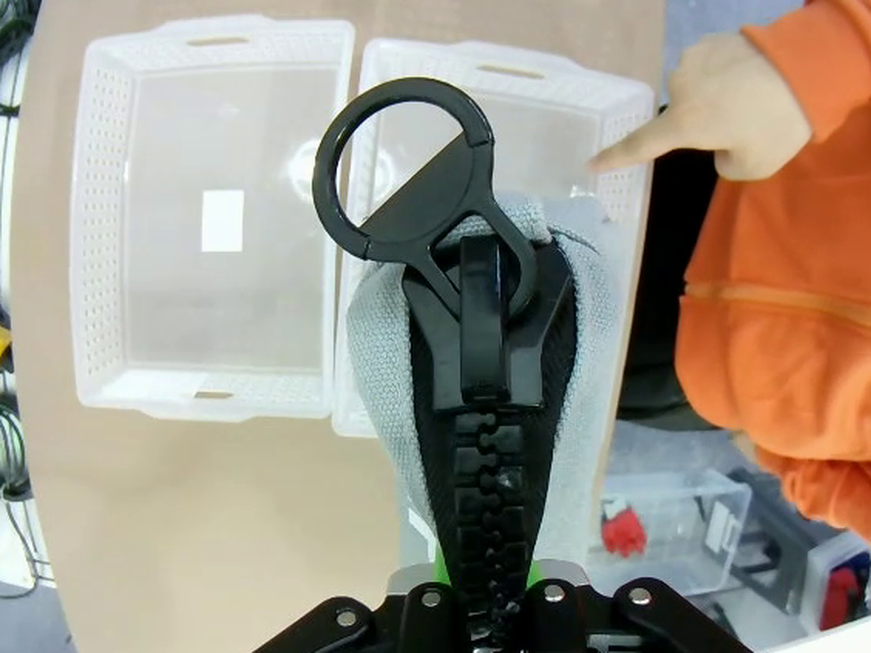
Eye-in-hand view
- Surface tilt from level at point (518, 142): 1 degree
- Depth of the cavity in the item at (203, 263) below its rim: 0.072 meters
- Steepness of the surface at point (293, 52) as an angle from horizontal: 84 degrees
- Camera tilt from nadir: 11 degrees
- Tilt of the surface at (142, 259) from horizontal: 0 degrees
